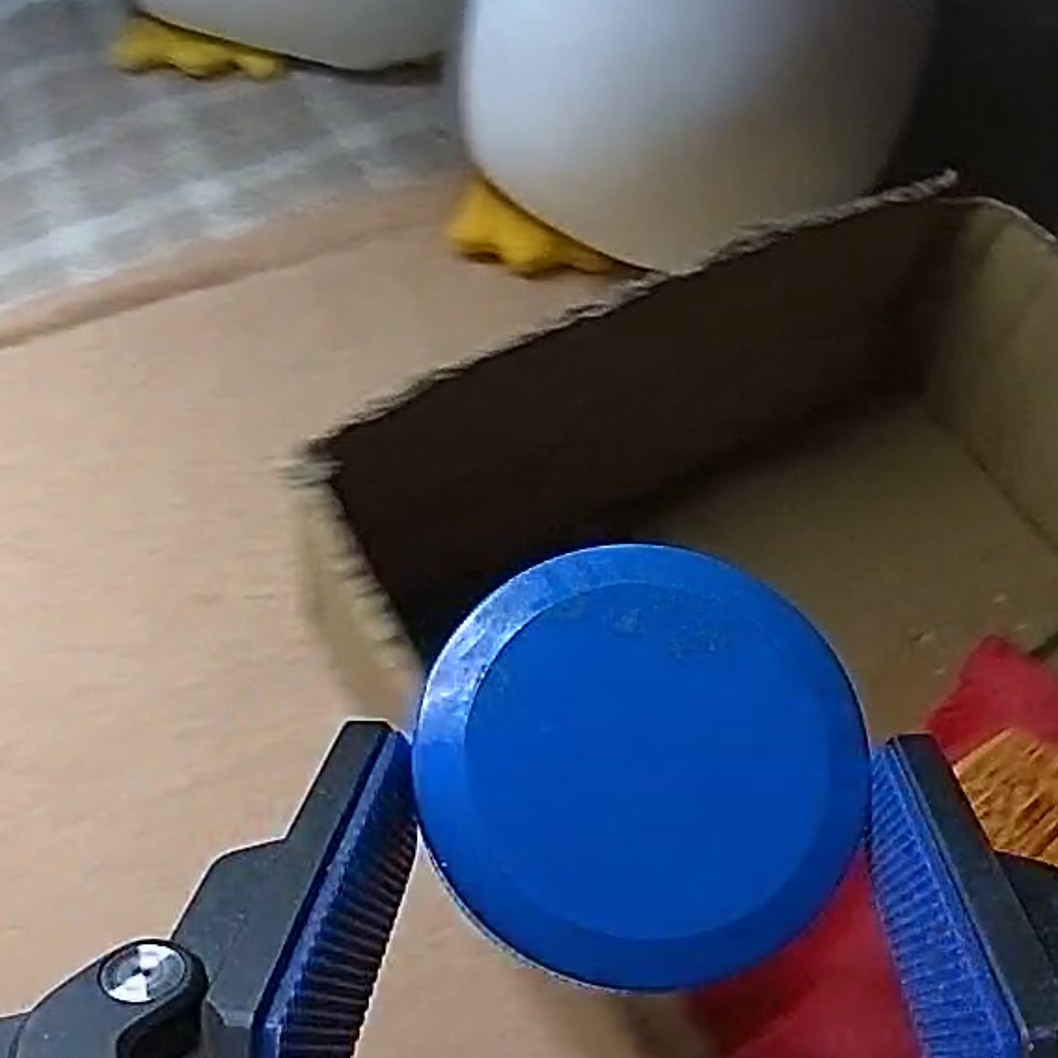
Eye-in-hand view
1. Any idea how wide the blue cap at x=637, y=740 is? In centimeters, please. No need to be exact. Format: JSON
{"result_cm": 5}
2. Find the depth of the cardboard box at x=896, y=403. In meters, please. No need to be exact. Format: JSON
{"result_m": 0.29}
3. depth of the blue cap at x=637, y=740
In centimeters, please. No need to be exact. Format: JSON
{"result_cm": 12}
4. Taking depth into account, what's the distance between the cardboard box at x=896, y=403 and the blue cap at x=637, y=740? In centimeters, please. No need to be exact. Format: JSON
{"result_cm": 19}
